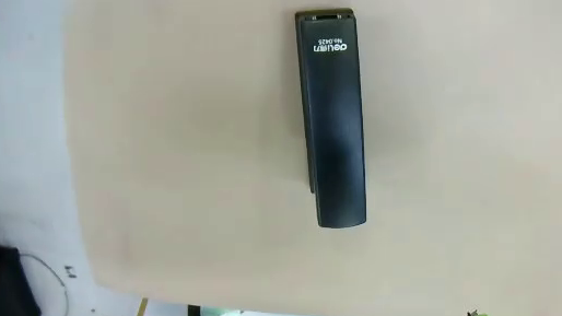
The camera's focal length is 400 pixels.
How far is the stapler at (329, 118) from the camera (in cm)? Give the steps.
Real size ≈ 3.0 cm
Endpoints: (304, 121), (362, 116)
Size in pixels = √((362 - 304)² + (121 - 116)²) = 58 px
Distance from the camera = focal length · real size / size in pixels = 400 · 3.0 / 58 = 20.7 cm
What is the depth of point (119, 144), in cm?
24.6
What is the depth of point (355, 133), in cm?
19.9
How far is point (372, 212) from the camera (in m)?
0.293
